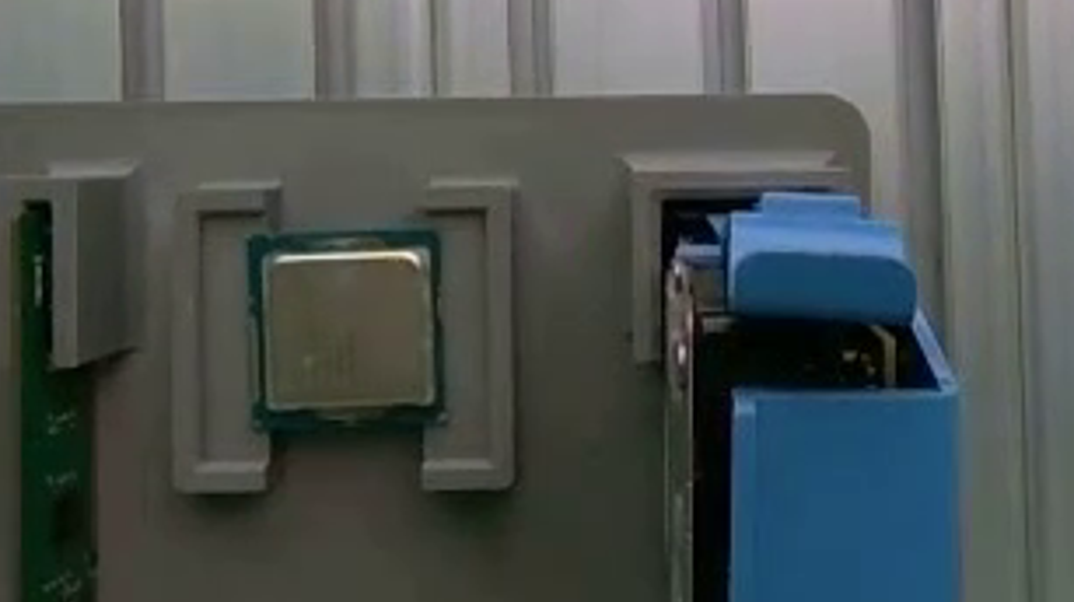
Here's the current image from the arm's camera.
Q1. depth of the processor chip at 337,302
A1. Approximately 26.1 centimetres

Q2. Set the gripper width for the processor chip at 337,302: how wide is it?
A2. Approximately 3.4 centimetres

